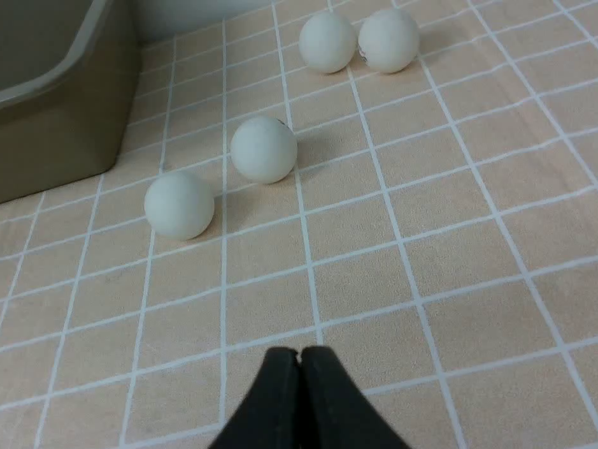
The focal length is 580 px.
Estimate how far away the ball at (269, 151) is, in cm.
33.3
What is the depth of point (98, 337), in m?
0.32
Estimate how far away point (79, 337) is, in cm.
31.9
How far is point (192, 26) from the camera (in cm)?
54.7
